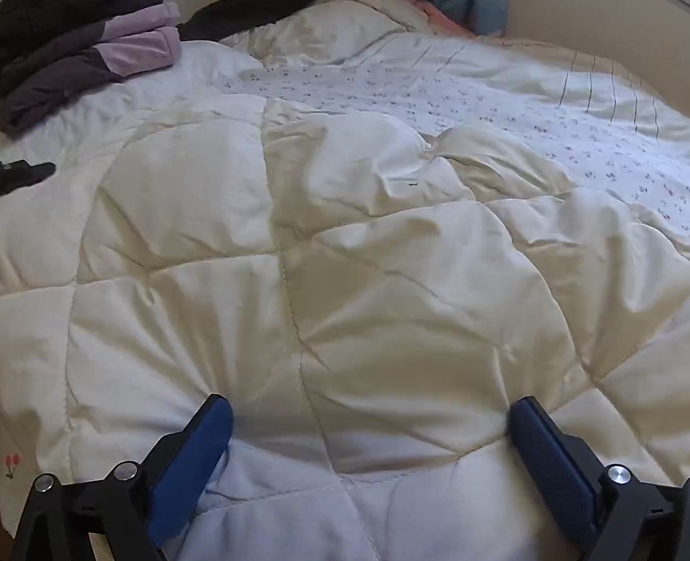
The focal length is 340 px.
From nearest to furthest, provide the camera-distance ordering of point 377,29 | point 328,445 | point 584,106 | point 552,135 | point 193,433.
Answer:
1. point 193,433
2. point 328,445
3. point 552,135
4. point 584,106
5. point 377,29

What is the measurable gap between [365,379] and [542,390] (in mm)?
68

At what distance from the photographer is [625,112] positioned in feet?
1.433

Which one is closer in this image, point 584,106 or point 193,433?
point 193,433

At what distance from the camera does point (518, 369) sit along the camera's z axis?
11.1cm

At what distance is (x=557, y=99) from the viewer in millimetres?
476

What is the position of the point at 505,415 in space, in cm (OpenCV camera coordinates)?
(5.7, 4.8, 10.5)

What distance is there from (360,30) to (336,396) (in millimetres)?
772

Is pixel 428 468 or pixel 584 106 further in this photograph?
pixel 584 106

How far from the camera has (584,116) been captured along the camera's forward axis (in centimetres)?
44.0

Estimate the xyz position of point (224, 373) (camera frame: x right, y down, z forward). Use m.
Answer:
(-0.047, 0.035, 0.122)

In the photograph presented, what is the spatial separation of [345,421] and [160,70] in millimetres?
526

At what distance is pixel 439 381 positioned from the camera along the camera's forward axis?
0.111 metres

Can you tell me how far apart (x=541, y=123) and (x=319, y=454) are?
51.1cm

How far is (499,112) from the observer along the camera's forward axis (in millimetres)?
426

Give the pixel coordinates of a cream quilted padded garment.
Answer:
(371, 288)

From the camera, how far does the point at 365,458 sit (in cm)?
10.3

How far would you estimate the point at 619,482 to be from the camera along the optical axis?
0.052m
